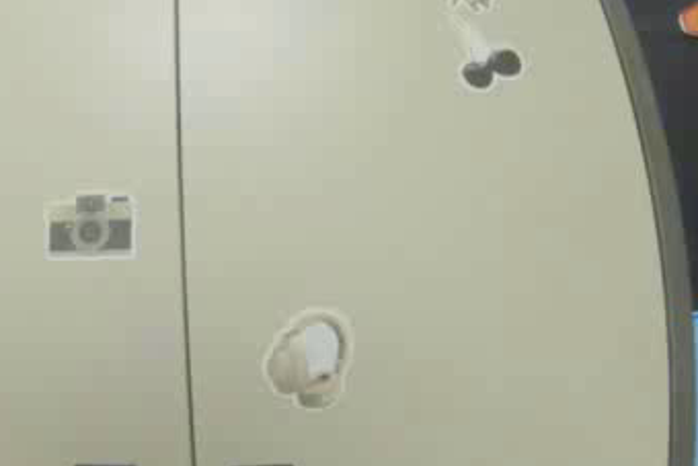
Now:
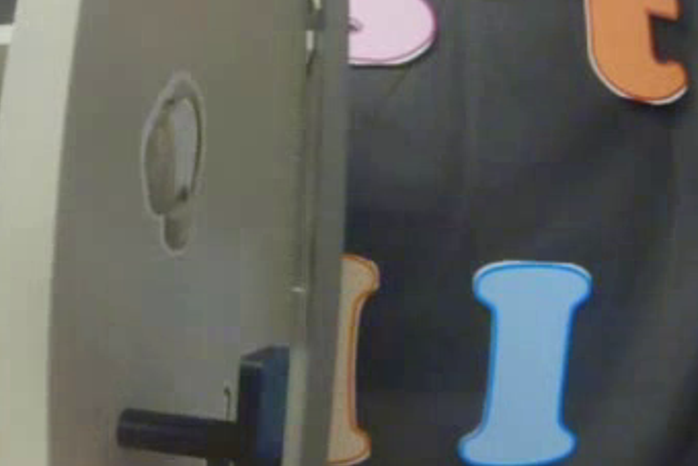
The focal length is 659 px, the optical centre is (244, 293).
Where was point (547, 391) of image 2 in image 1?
out of view
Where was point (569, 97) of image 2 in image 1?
out of view
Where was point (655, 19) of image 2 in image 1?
out of view
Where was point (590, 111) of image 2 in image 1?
out of view
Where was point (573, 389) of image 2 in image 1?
out of view
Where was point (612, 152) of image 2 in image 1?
out of view
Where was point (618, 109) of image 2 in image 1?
out of view
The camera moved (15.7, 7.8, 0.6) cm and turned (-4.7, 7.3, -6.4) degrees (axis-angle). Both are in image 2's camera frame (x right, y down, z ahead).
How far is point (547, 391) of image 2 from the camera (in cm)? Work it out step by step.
Same point in image 1: out of view, so can't triangulate
Estimated depth: about 88.6 cm
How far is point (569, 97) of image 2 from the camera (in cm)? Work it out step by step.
Same point in image 1: out of view, so can't triangulate
Estimated depth: about 90.8 cm
